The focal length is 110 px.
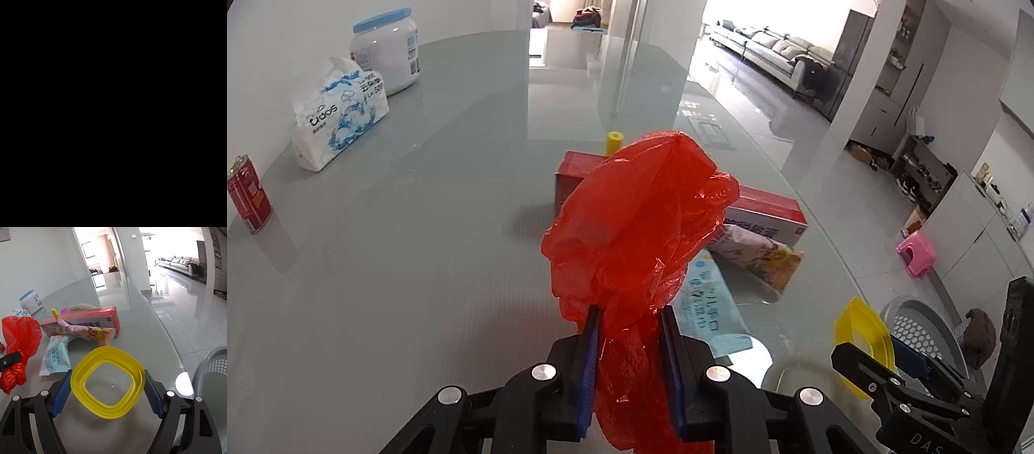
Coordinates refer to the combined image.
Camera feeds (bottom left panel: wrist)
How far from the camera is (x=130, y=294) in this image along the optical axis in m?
0.36

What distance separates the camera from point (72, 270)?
1.67 metres

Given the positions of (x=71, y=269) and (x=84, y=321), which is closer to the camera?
(x=84, y=321)

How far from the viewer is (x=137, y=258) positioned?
1590 mm

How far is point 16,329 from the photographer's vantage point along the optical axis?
12.4 centimetres

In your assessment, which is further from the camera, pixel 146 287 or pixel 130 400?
pixel 146 287

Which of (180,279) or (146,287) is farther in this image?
(180,279)

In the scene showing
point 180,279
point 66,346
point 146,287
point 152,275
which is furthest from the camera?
point 152,275

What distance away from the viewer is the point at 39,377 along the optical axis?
0.18 meters

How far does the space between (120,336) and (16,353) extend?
0.653 feet

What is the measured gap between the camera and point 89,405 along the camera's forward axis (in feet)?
0.29

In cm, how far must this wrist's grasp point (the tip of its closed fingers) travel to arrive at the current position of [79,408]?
7.1

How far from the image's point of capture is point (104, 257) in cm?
428.5

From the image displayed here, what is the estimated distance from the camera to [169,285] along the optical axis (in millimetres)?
2371

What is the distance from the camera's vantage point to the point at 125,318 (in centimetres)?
25.9

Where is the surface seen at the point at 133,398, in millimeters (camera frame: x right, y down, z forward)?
(21, 58, 95)

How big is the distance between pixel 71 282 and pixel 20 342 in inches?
79.76

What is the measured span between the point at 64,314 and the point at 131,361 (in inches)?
7.89

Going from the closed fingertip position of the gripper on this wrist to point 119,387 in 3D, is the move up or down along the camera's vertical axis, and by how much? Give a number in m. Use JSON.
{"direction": "down", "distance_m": 0.024}

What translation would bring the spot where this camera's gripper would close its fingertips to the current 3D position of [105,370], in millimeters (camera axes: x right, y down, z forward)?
(-8, 6, 42)

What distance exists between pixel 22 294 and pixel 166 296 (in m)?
2.34

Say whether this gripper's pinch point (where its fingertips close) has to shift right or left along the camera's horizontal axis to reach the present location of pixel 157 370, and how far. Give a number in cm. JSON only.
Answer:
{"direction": "right", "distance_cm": 7.3}

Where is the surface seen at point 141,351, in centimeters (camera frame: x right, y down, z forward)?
(4.9, 1.9, 18.1)

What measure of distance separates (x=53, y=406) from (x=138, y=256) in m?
2.32

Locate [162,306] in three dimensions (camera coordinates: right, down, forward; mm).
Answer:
(835, -581, 1641)

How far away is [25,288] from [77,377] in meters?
1.03

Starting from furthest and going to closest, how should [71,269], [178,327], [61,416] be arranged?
1. [71,269]
2. [178,327]
3. [61,416]
